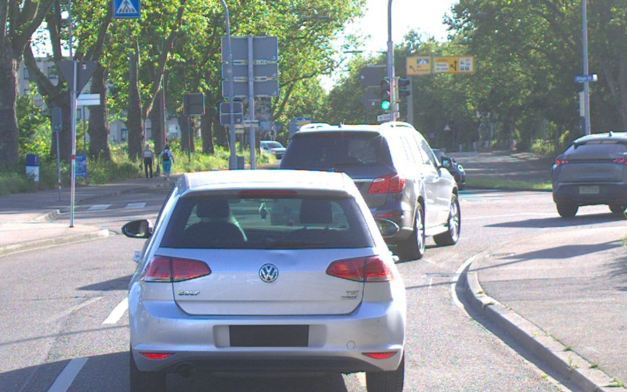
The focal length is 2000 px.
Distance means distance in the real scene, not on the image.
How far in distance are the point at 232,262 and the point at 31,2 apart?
6242 centimetres

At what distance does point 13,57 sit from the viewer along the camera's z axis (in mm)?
73230

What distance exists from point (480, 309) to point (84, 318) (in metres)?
3.84

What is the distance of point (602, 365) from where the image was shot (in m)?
14.2

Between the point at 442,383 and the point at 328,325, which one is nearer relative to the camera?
the point at 328,325

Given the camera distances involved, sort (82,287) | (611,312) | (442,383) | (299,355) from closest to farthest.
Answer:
(299,355), (442,383), (611,312), (82,287)

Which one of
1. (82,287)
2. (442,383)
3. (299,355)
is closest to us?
(299,355)

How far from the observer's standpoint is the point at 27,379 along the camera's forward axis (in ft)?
45.8

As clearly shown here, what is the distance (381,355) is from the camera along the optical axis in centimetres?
1180

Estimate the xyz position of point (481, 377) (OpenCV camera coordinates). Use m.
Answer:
(1.18, 1.26, 14.09)

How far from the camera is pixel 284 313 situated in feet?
38.7

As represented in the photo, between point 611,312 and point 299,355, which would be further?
point 611,312

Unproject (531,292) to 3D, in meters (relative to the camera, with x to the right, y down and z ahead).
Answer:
(2.22, 0.98, 20.43)

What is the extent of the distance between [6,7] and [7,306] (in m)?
53.3

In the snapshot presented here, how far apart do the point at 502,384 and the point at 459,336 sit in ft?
10.5

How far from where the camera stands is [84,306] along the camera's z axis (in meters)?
20.2

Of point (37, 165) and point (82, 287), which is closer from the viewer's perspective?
point (82, 287)

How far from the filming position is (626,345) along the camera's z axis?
603 inches

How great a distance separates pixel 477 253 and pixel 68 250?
7033 mm

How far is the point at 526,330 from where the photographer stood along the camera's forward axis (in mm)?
17004

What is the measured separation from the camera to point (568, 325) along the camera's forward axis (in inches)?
667

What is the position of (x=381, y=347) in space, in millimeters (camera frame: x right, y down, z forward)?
(403, 893, 11847)

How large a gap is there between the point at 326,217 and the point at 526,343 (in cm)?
500
